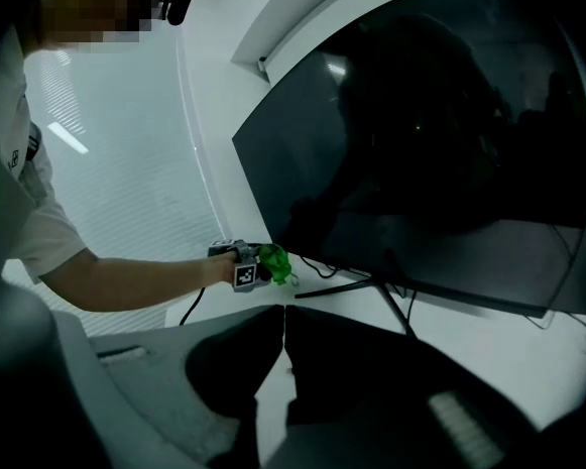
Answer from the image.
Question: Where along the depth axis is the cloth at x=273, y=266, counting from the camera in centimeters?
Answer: 38.6

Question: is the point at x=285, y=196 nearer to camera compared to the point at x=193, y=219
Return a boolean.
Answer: true

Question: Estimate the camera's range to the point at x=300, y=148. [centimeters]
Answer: 23.5

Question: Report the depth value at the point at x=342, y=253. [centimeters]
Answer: 28.8

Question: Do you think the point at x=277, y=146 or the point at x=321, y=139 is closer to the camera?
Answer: point at x=321, y=139

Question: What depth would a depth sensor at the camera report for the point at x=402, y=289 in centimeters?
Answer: 30.2

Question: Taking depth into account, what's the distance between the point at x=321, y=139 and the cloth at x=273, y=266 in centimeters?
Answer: 30.4

